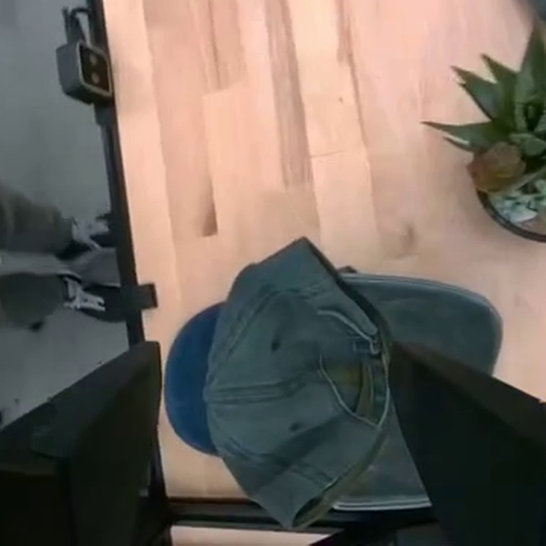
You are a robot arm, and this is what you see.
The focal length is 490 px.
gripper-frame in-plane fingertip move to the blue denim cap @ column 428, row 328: 137 mm right and 104 mm down
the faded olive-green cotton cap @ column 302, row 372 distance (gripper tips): 285 mm
